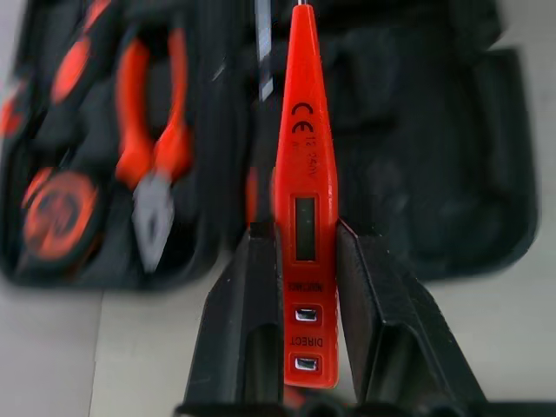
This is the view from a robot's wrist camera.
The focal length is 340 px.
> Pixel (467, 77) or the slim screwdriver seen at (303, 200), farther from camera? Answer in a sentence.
Comparing pixel (467, 77) with the slim screwdriver seen at (303, 200), the object at greater depth is pixel (467, 77).
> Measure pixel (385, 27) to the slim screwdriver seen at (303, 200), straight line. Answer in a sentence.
distance from pixel (385, 27) to the slim screwdriver seen at (303, 200) is roughly 5.5 inches
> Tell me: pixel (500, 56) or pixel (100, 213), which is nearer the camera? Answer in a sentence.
Comparing pixel (500, 56) and pixel (100, 213), the smaller distance from the camera belongs to pixel (500, 56).
